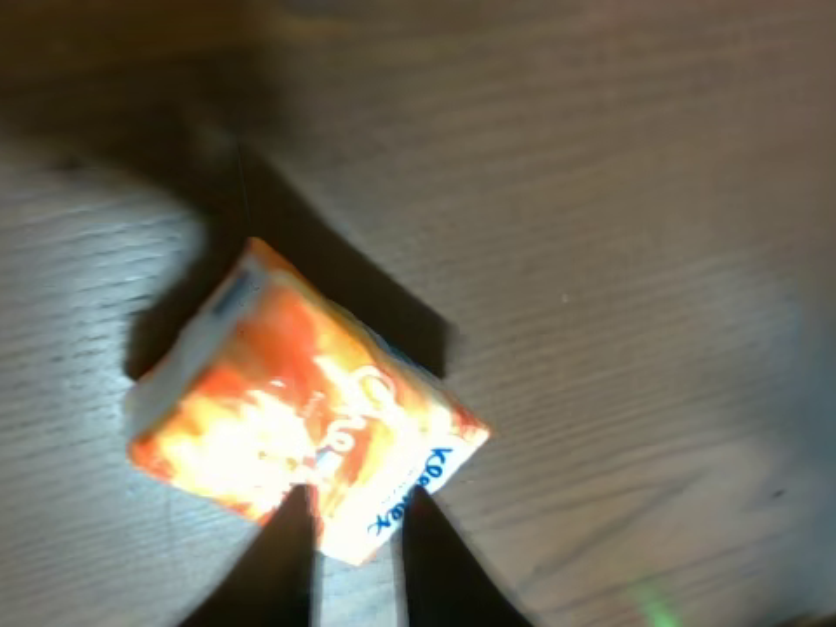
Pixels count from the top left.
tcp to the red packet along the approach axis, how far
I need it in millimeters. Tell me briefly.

21 millimeters forward.

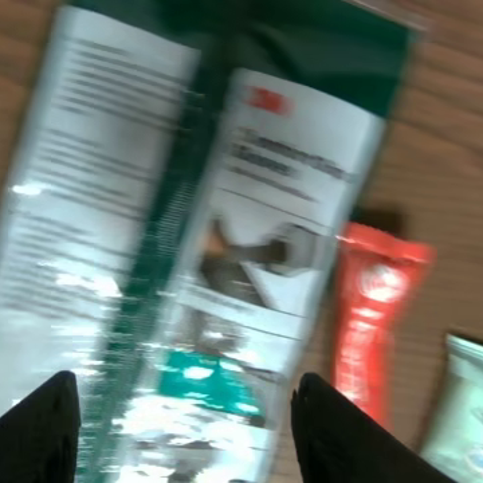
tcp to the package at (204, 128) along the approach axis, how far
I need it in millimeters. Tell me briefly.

110 millimeters forward.

